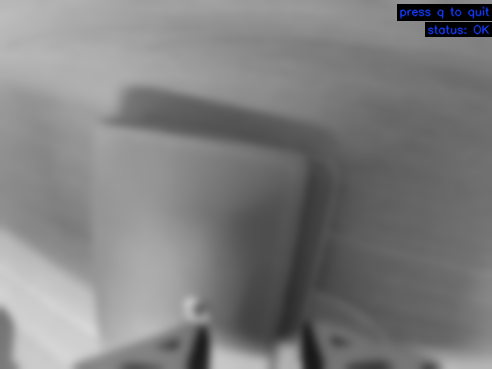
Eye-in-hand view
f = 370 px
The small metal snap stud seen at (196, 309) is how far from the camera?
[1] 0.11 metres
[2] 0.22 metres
[1]
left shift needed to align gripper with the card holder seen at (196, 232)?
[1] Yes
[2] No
[1]
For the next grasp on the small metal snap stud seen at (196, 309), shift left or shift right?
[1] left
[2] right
[1]
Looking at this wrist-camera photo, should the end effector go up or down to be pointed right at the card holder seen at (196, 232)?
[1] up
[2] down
[1]
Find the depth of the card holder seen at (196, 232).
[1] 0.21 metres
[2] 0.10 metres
[2]
